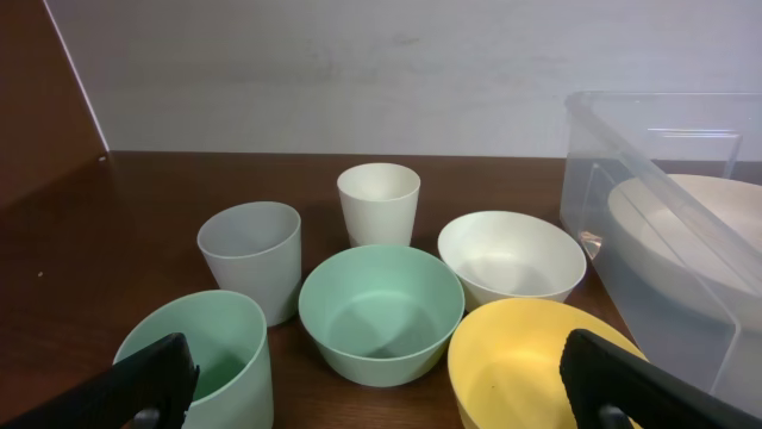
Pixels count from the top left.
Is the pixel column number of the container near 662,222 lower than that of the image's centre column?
no

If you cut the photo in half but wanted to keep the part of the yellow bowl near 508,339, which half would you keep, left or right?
right

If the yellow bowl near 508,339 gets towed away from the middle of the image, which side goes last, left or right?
left

